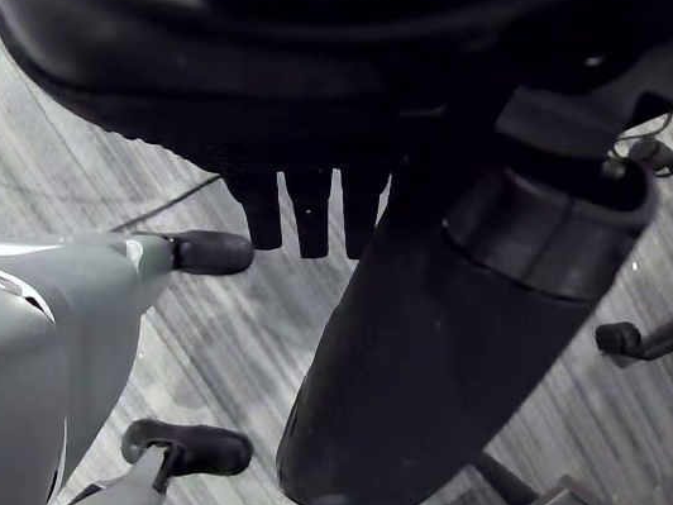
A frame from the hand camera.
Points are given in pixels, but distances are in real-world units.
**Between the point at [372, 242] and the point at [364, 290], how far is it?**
Approximately 10 millimetres

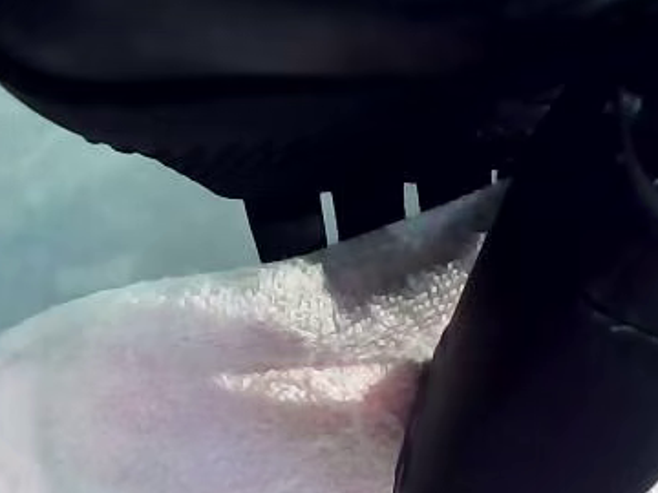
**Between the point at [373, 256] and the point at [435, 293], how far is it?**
Approximately 13 millimetres

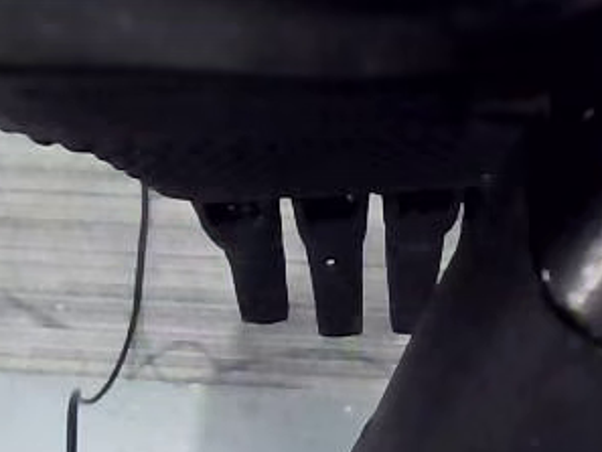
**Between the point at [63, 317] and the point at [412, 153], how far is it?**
Approximately 694 millimetres

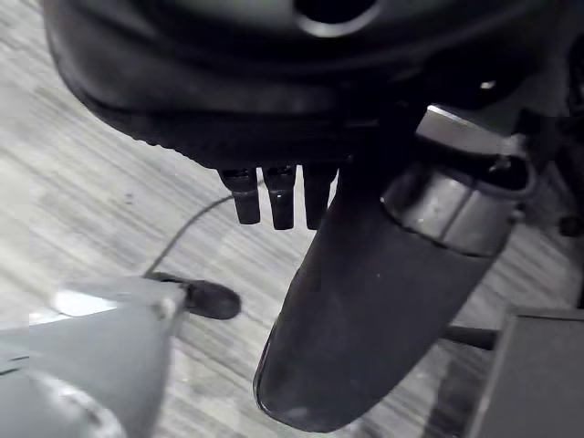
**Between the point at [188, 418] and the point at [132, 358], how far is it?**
Approximately 465 millimetres

